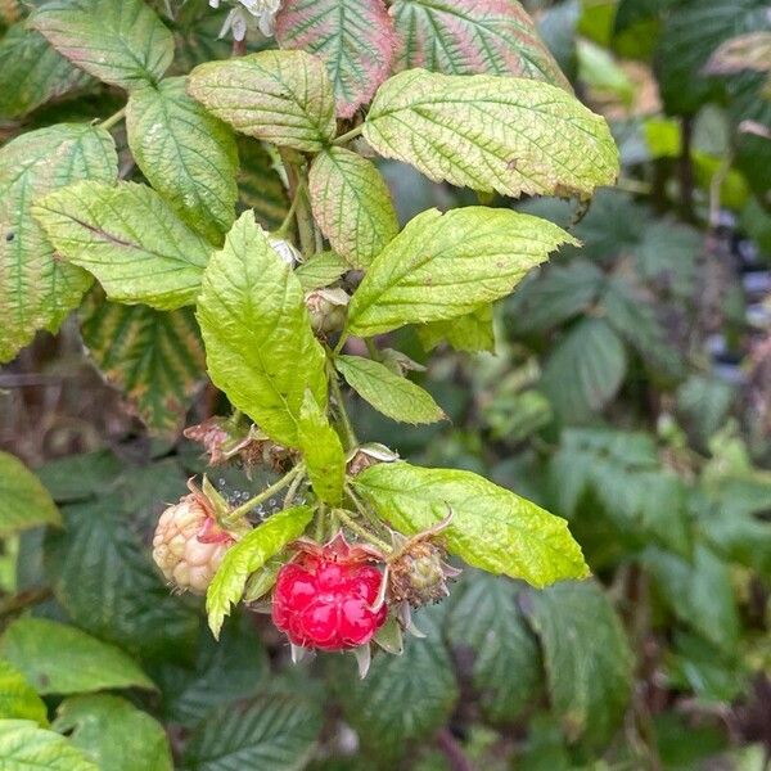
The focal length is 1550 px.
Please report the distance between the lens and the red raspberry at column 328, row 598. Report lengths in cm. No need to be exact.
23
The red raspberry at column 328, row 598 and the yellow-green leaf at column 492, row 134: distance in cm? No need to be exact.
8
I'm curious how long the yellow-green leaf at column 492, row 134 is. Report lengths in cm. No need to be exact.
4
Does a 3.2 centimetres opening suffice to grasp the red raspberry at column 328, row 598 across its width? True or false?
True.
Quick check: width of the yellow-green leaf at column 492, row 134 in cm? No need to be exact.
2
